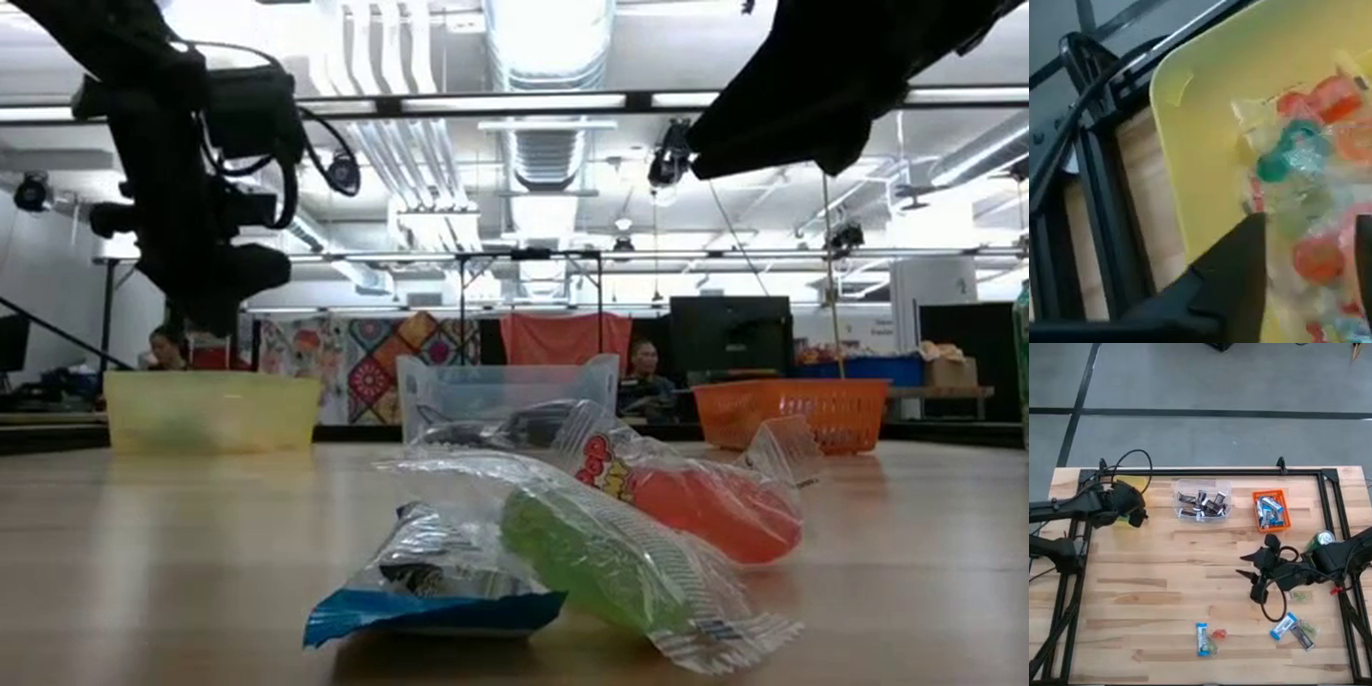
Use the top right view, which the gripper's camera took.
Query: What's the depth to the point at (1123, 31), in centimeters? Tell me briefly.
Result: The estimated depth of the point at (1123, 31) from the camera is 162 centimeters.
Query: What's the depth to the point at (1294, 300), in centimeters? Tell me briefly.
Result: The estimated depth of the point at (1294, 300) from the camera is 18 centimeters.
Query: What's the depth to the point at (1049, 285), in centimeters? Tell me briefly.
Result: The estimated depth of the point at (1049, 285) from the camera is 28 centimeters.
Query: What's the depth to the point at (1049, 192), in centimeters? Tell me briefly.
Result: The estimated depth of the point at (1049, 192) from the camera is 30 centimeters.
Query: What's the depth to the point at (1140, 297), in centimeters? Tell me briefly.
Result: The estimated depth of the point at (1140, 297) from the camera is 24 centimeters.
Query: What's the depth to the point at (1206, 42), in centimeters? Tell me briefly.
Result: The estimated depth of the point at (1206, 42) from the camera is 20 centimeters.
